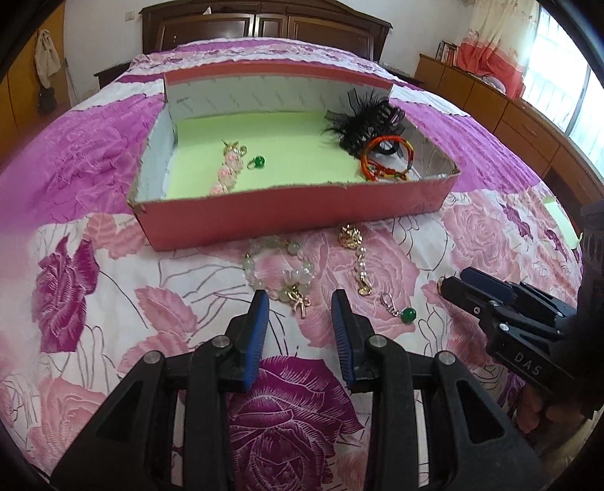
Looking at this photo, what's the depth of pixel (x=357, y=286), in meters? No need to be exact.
Close to 0.14 m.

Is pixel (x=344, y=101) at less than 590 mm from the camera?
yes

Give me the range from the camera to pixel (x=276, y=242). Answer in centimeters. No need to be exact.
I'd say 16 cm.

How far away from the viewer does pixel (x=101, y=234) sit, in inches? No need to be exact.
Its depth is about 5 in.

